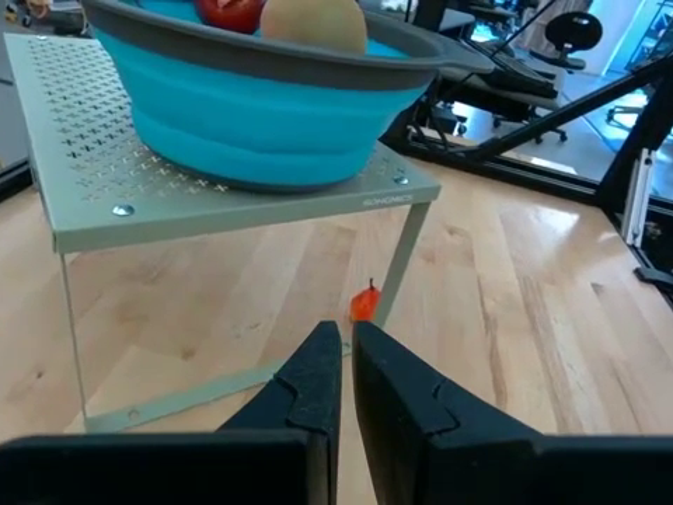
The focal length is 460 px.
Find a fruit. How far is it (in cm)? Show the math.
Position in the image: (323, 23)
Endpoints: (260, 26), (365, 26)
Span in the image = 365 − 260 = 105 px
True span ≈ 5.2 cm
Depth = focal length × true span / span in the image = 460 × 5.2 / 105 = 22.8 cm
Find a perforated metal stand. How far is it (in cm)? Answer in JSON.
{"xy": [121, 198], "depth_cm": 21.4}
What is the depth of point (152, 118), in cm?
22.2
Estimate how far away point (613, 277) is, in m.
0.553
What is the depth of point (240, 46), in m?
0.166
